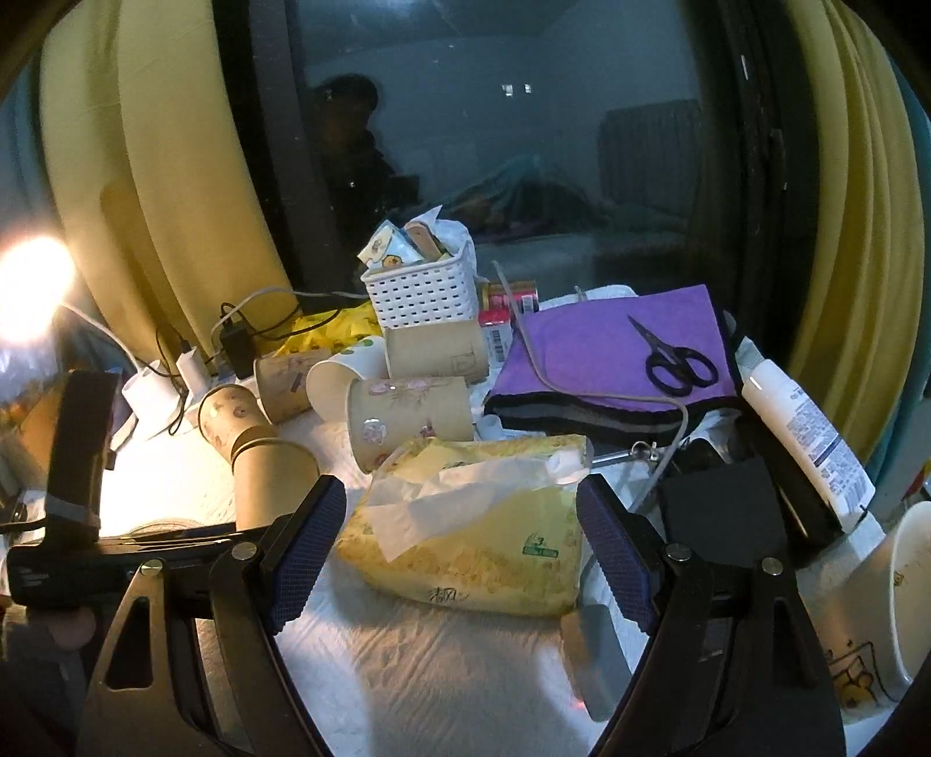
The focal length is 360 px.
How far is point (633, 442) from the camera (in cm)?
22.3
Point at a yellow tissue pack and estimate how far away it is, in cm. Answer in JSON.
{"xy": [512, 561], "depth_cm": 13.6}
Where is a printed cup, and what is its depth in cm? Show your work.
Location: (393, 411)
Edges: (349, 428), (471, 412)
Apparent size = √((471 - 349)² + (428 - 412)²) = 123 px
Actual size ≈ 8.2 cm
Depth = focal length × actual size / apparent size = 360 × 8.2 / 123 = 24.0 cm
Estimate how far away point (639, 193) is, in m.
0.537
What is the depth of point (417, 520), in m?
0.134
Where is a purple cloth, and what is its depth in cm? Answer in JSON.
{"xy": [586, 345], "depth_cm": 29.2}
